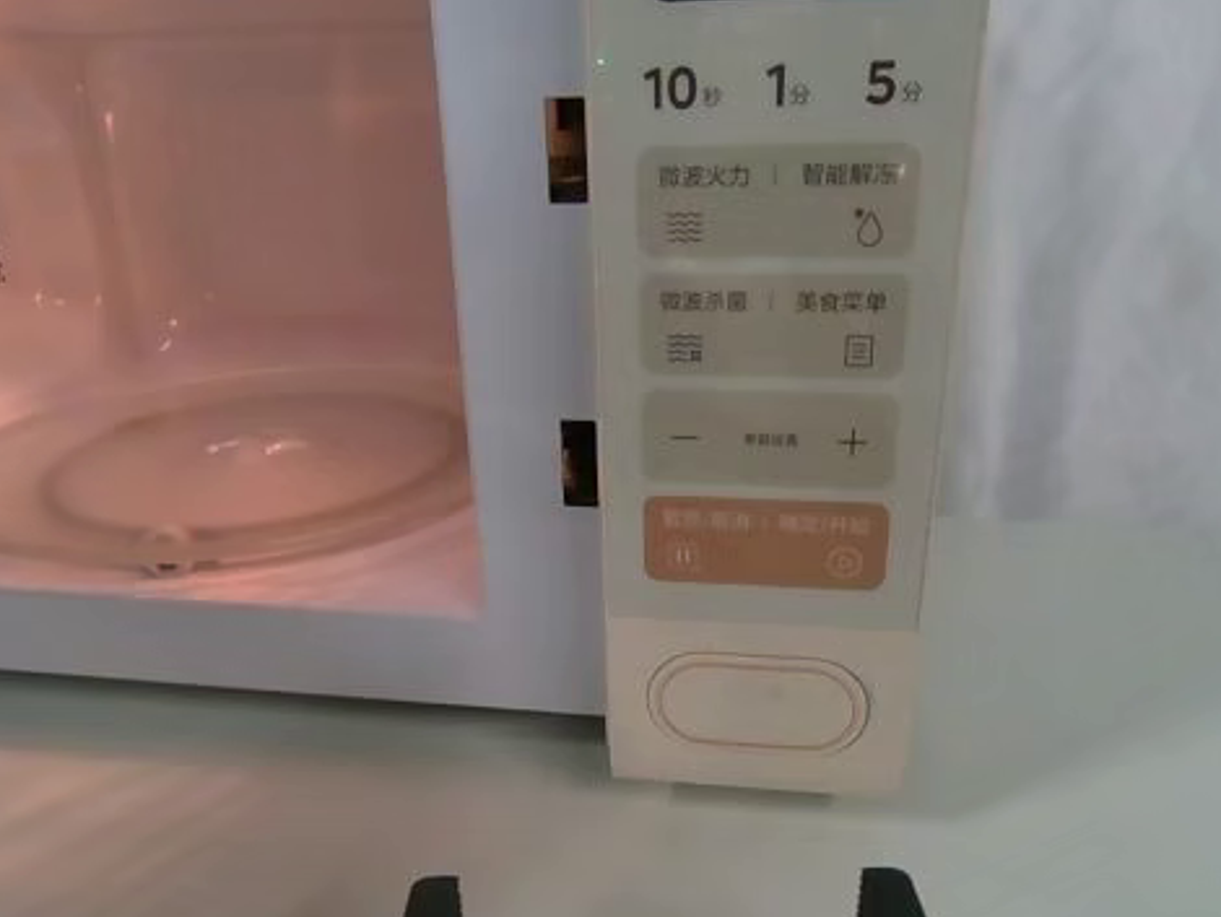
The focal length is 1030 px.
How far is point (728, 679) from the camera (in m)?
0.27
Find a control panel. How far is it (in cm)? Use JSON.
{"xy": [759, 710], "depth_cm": 27.0}
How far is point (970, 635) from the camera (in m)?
0.38
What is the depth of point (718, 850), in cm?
28.0
